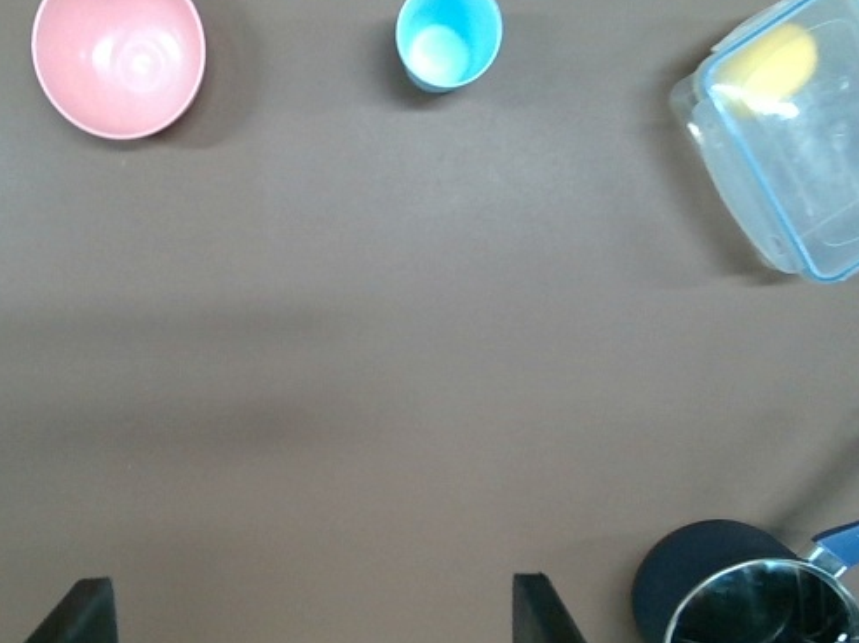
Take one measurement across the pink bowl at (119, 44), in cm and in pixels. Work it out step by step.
Actual size: about 13.4 cm
Opposite edges: (32, 47), (204, 47)
Size in the image = 204 - 32 = 172 px
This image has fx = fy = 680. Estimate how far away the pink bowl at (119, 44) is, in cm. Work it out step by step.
Distance = focal length * actual size / size in the image = 680 * 13.4 / 172 = 53.0 cm
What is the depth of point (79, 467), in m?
0.64
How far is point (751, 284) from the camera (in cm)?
59.9
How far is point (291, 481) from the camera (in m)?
0.64
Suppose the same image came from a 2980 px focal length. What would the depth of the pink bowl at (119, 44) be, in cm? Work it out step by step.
Distance = focal length * actual size / size in the image = 2980 * 13.4 / 172 = 232.2 cm
